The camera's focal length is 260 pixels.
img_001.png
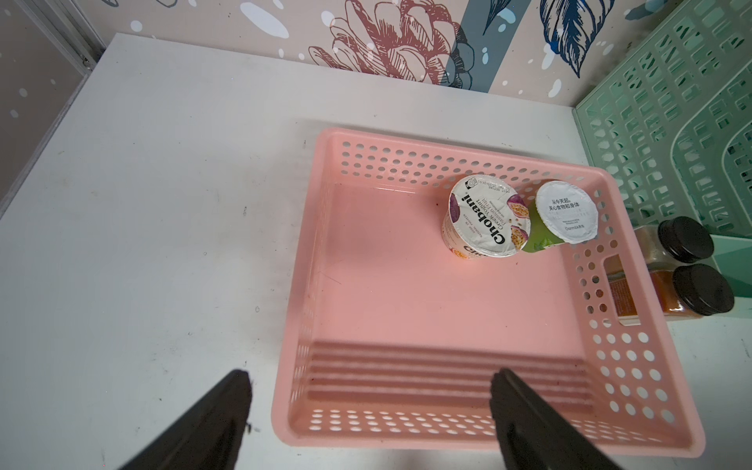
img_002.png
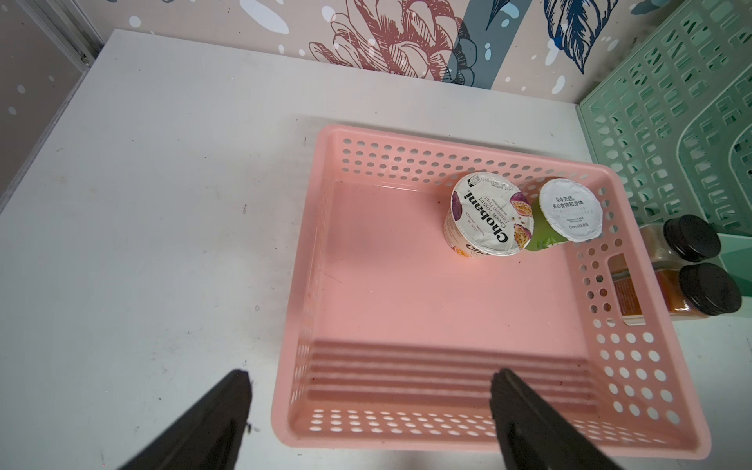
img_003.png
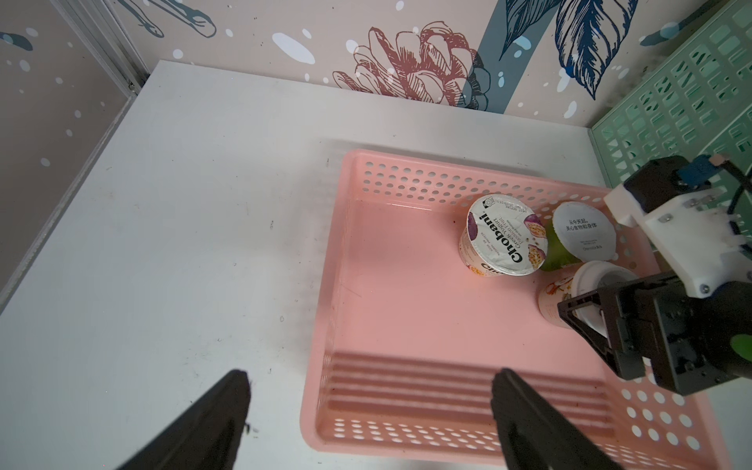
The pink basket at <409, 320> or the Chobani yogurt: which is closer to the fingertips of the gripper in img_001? the pink basket
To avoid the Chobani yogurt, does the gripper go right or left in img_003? left
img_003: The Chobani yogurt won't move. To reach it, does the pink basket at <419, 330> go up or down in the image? up
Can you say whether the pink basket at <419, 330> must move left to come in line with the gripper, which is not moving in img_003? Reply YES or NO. YES
